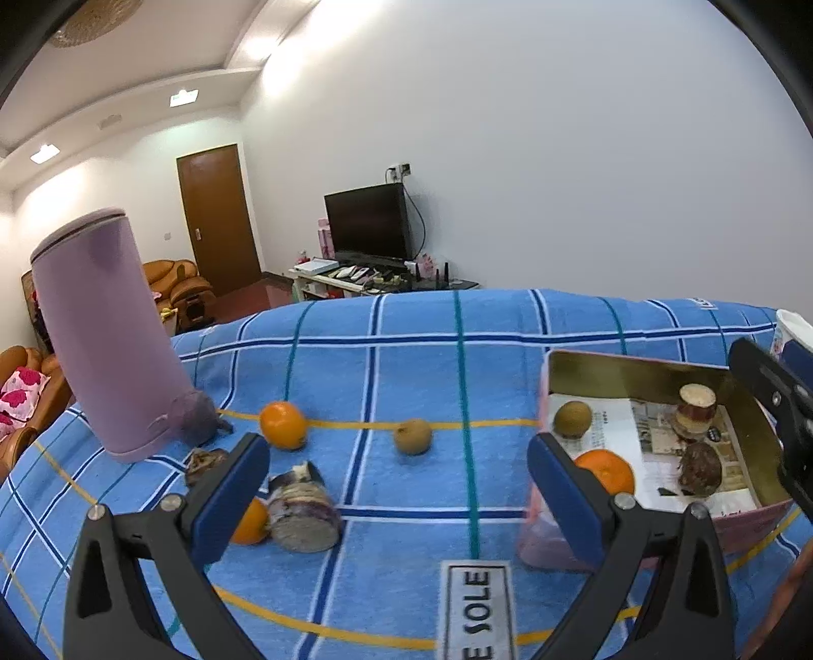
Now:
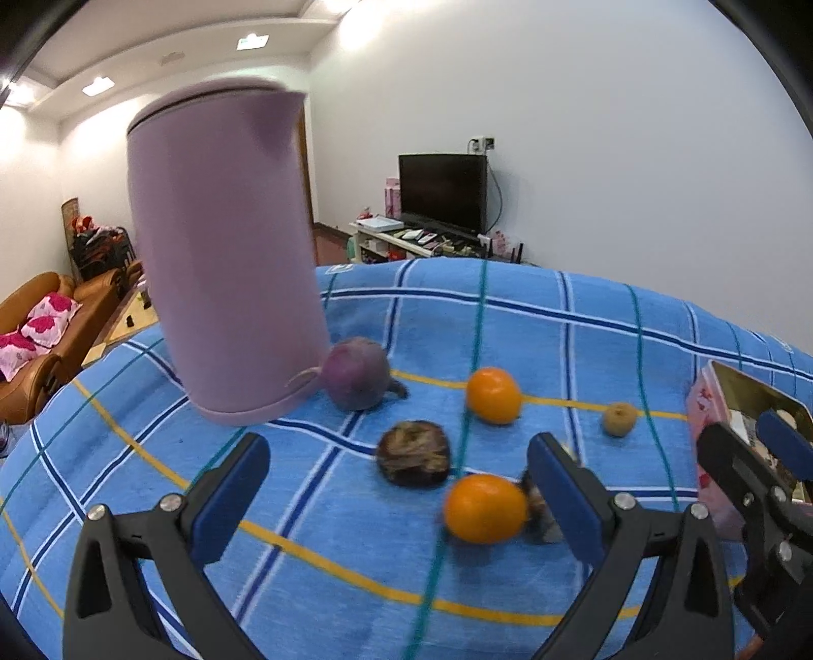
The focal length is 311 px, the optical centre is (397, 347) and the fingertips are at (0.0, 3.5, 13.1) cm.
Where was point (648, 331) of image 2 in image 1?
[473, 336]
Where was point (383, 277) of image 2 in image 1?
[230, 334]
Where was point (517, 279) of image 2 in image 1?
[332, 314]
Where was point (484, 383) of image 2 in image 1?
[272, 415]
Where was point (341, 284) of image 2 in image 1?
[206, 344]
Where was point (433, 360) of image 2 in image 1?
[258, 400]
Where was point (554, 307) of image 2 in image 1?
[361, 334]
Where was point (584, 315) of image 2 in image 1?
[391, 335]
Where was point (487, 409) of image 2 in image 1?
[276, 437]
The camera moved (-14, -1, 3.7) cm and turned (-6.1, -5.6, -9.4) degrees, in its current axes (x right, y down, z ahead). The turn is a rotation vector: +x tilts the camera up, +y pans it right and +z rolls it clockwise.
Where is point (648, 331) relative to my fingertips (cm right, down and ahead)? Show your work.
Match in image 1: (473, 336)
Lens distortion: too large to triangulate
Estimated depth ≈ 22.3 cm
Right of the camera ≈ 23.6 cm
Down from the camera ≈ -1.5 cm
Offset = (right, down, depth) - fingertips = (23.6, -1.5, 22.3) - (0.0, 3.5, 13.1) = (23.6, -5.0, 9.2) cm
Is that point where the fingertips would close? no
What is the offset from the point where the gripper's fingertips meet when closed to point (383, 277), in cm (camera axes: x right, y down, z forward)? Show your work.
Match in image 1: (230, 334)
Lens distortion: too large to triangulate
Estimated depth ≈ 29.9 cm
Right of the camera = (x - centre x) · depth / focal length = (383 - 397) · 29.9 / 311 = -1.3 cm
Down from the camera = (y - centre y) · depth / focal length = (277 - 347) · 29.9 / 311 = -6.7 cm
Offset = (right, down, depth) - fingertips = (-1.3, -6.7, 29.9) - (0.0, 3.5, 13.1) = (-1.3, -10.2, 16.8) cm
Is that point where the fingertips would close? no
